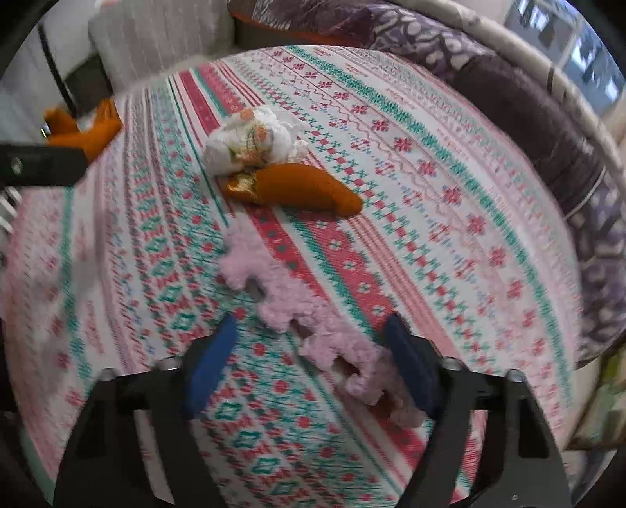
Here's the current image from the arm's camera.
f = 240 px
<question>For this image, is the camera closer to the bench @ (450, 242) or not, when compared with the pink fluffy strip @ (297, 312)?</question>
<answer>No.</answer>
<question>What depth does the camera see the point at (489, 151) at?</question>
<answer>188 mm.</answer>
<question>Camera-to-point at (214, 245) range?</question>
<answer>136 mm.</answer>
<question>In this picture, how far from the camera is the point at (269, 428)?</question>
<answer>100 mm.</answer>
<question>For the point at (242, 155) and the point at (232, 444), which is farther from the camera?</question>
<answer>The point at (242, 155).</answer>
<question>Estimate how far the pink fluffy strip @ (297, 312) lies from the bench @ (450, 242) in the physical scene.</question>
<answer>111 mm.</answer>
